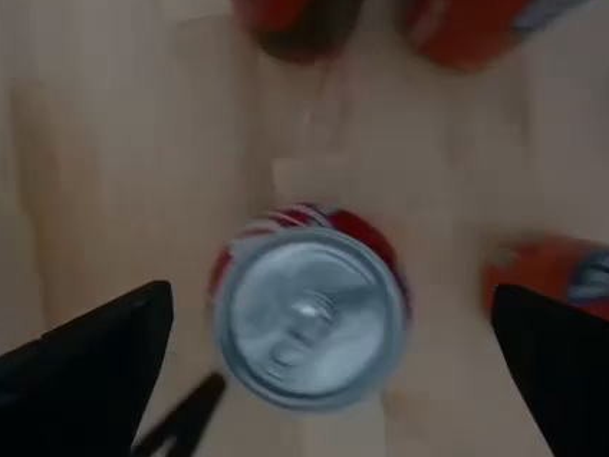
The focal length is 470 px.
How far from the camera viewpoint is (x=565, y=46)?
0.789ft

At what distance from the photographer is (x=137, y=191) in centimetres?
25.0

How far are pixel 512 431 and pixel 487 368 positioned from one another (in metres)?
0.038

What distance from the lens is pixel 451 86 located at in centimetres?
24.3

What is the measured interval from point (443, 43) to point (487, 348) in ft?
0.520

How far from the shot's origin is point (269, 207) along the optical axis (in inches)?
9.81

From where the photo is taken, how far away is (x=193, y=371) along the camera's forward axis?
0.257m

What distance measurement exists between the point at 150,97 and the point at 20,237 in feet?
0.350

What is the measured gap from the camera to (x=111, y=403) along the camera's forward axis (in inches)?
3.05

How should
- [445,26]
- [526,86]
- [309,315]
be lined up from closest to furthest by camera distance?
1. [309,315]
2. [445,26]
3. [526,86]

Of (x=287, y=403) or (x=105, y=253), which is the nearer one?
(x=287, y=403)

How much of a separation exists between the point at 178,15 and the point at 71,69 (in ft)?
0.215

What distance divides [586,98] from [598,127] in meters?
0.016

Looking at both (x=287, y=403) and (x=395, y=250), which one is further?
(x=395, y=250)

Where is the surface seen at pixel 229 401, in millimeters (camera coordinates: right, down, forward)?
(-42, 96, 257)

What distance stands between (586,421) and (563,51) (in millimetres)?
221

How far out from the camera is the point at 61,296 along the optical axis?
25.5 centimetres

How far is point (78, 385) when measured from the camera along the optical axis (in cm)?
6.7

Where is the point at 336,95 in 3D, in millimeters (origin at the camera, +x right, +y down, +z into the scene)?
(17, -70, 245)

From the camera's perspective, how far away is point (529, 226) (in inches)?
9.75

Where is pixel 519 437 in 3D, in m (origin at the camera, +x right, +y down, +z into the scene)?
(0.117, 0.114, 0.256)

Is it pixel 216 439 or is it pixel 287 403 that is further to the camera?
pixel 216 439

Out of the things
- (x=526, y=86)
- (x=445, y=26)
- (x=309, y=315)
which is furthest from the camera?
(x=526, y=86)
